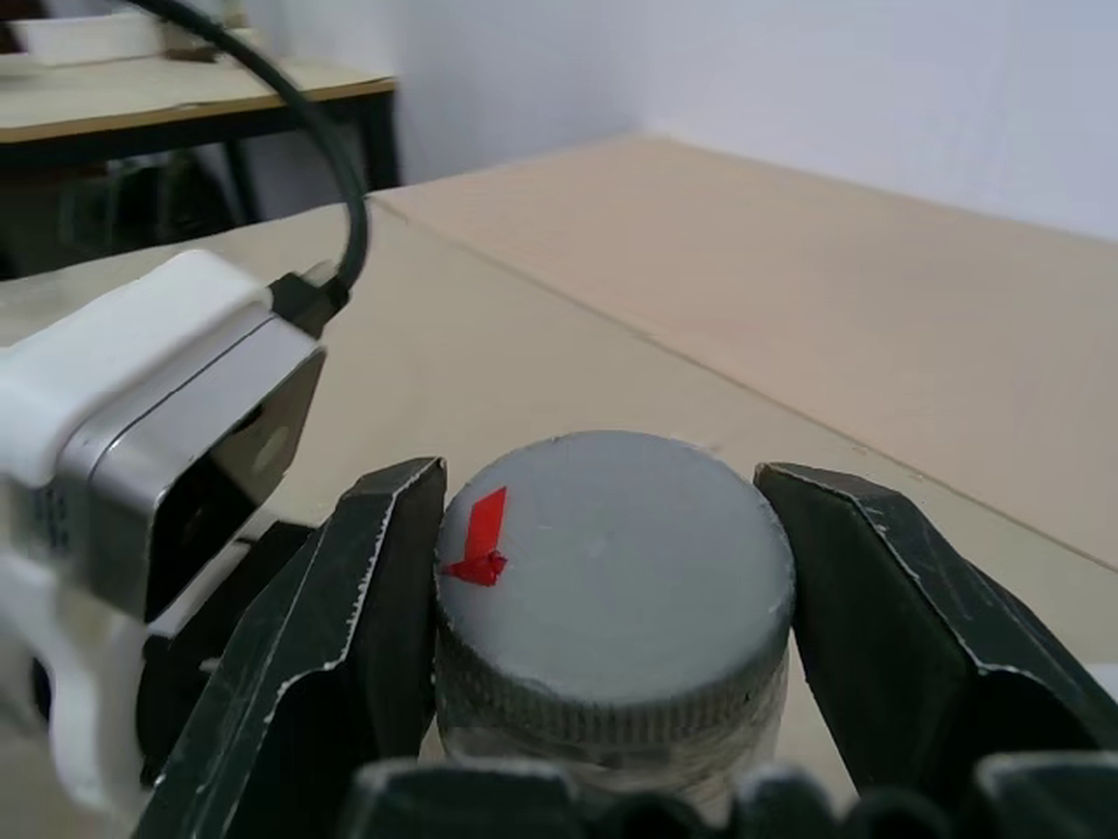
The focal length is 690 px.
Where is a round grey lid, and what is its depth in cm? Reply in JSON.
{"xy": [634, 593], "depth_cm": 8.0}
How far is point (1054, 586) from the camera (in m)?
0.257
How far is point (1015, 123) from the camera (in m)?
0.558
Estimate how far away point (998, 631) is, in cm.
6.0
